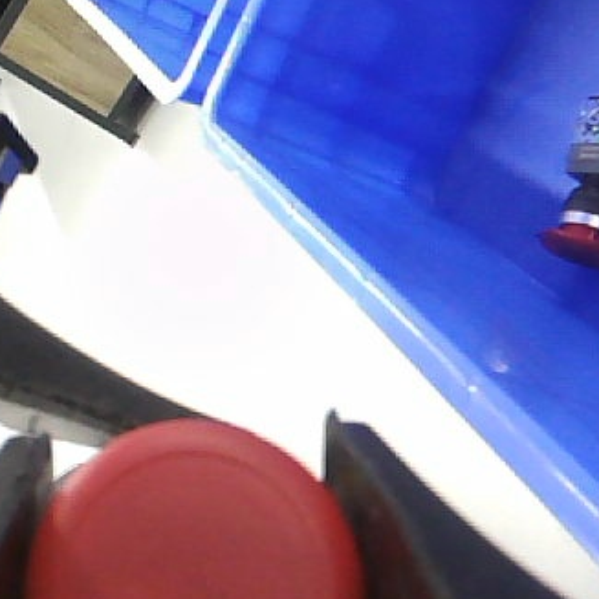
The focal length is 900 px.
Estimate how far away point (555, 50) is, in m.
0.504
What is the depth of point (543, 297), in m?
0.454
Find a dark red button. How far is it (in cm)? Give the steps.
Location: (196, 574)
Endpoints: (32, 565), (358, 565)
Size in pixels = 358 - 32 = 326 px
True size ≈ 3.5 cm
Depth = focal length × true size / size in pixels = 900 × 3.5 / 326 = 9.7 cm
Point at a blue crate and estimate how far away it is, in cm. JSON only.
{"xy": [420, 50], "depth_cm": 52.3}
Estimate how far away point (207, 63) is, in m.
0.559
